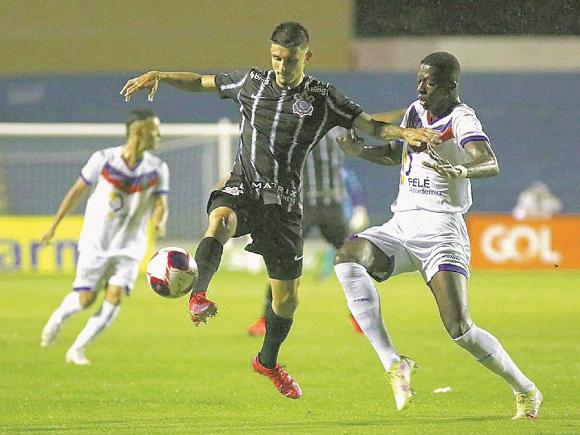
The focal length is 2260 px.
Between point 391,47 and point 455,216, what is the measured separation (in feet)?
137

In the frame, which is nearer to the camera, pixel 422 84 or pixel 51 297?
pixel 422 84

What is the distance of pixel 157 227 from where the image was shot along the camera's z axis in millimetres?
19517

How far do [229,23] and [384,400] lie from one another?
38.5m

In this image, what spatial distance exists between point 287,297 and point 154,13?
41.0 m

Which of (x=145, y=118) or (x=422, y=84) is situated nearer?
(x=422, y=84)

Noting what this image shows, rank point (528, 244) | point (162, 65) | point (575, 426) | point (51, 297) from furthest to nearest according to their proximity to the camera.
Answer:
1. point (162, 65)
2. point (528, 244)
3. point (51, 297)
4. point (575, 426)

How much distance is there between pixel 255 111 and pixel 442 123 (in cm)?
124

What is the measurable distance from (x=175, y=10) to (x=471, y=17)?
3126cm

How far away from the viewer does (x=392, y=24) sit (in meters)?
31.6

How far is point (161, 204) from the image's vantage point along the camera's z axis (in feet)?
65.7

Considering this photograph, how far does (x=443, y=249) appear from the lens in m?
13.1

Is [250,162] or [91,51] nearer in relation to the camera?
[250,162]

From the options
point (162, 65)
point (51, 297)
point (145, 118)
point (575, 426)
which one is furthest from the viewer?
point (162, 65)

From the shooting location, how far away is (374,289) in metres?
13.2

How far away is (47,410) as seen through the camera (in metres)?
14.3

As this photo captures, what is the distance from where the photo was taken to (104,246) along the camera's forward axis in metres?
19.7

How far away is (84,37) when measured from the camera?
54.2m

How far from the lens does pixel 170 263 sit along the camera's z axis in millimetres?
12618

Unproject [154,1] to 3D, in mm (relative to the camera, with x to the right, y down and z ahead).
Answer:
(-3451, -5476, 57379)

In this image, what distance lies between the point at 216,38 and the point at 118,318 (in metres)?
27.4

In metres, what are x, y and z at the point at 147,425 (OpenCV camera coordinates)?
(-0.83, 1.20, 13.09)

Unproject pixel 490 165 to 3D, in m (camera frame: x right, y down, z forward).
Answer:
(1.11, -0.28, 12.44)
